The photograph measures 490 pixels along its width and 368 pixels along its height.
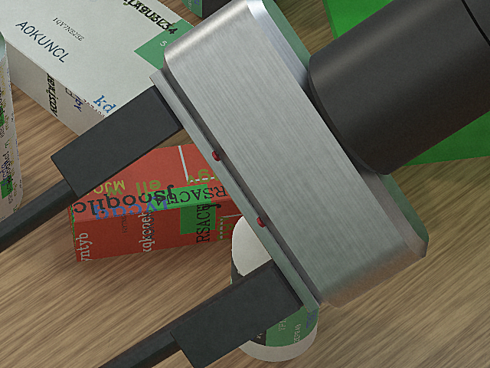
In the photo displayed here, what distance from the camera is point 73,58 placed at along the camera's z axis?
1.03 m

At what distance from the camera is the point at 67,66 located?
102.4 cm

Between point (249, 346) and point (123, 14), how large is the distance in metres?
0.25

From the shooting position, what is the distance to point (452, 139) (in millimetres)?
1017

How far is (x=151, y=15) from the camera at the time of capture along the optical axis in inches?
41.54

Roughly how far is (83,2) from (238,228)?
0.818 feet

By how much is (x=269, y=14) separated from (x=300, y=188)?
0.07 m

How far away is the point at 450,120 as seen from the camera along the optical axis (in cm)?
65.5

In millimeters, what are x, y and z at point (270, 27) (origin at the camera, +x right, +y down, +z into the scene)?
(11, -64, 674)

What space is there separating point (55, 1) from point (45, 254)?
18.2 centimetres

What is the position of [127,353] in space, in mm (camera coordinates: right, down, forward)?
(-53, 76, 730)

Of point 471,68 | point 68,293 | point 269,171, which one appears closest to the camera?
point 471,68

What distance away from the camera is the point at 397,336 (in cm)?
94.4

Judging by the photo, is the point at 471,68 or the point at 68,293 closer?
the point at 471,68

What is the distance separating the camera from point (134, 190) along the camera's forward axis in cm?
96.0

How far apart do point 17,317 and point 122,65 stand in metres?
0.18

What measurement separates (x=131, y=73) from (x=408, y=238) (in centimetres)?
38.1

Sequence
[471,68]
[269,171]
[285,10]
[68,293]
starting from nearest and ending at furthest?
[471,68]
[269,171]
[68,293]
[285,10]

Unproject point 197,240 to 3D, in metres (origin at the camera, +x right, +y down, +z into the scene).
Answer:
(-0.028, 0.034, 0.981)

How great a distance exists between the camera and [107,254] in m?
0.97

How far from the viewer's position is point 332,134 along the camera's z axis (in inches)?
26.58

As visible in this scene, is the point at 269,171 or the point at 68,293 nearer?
the point at 269,171
